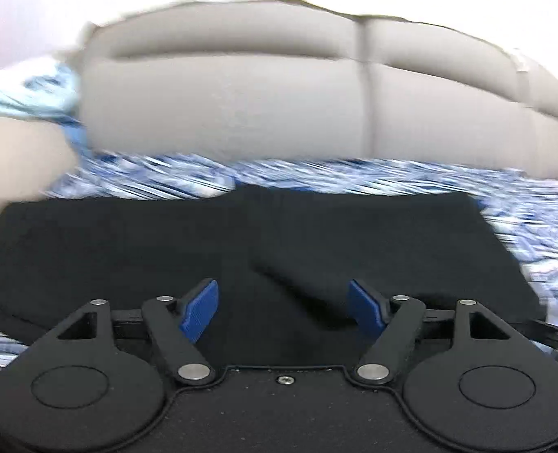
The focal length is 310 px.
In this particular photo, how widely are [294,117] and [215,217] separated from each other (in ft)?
1.23

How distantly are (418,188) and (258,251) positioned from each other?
0.33m

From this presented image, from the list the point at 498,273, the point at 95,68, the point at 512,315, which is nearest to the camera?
the point at 512,315

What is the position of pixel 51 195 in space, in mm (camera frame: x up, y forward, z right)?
(47, 405, -384)

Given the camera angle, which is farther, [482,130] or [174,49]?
[482,130]

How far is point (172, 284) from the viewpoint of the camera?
0.25m

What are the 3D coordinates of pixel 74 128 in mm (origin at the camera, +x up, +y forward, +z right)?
(204, 523, -443)

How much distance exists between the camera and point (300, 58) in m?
0.62

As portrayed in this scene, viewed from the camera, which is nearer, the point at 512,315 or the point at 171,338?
the point at 171,338

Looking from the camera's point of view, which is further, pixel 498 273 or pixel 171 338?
pixel 498 273

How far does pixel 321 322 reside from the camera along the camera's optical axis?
0.759 ft

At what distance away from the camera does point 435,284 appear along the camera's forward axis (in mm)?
266

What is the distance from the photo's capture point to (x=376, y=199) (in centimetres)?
36.7

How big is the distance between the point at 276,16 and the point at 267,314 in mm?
633

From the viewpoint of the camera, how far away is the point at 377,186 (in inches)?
18.50

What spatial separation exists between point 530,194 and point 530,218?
19.2 centimetres

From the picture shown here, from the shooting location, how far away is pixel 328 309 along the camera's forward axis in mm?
239

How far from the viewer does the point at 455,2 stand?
0.62 metres

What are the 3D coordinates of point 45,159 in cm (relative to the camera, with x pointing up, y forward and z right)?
(11.2, 41.6, -41.7)

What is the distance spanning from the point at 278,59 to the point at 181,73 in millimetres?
214

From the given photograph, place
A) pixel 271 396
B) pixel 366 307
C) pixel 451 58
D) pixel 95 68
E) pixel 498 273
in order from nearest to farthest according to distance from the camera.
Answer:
pixel 271 396 → pixel 366 307 → pixel 498 273 → pixel 95 68 → pixel 451 58

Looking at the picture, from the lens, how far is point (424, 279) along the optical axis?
271 millimetres

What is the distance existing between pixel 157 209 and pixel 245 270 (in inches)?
5.30
